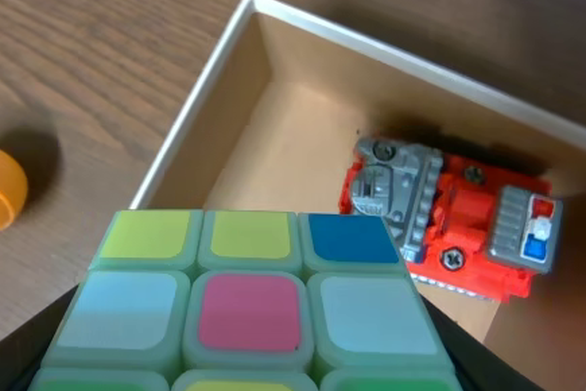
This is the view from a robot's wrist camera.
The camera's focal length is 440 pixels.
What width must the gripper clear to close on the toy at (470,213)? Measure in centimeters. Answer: 6.1 centimeters
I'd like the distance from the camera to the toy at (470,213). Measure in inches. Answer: 7.5 inches
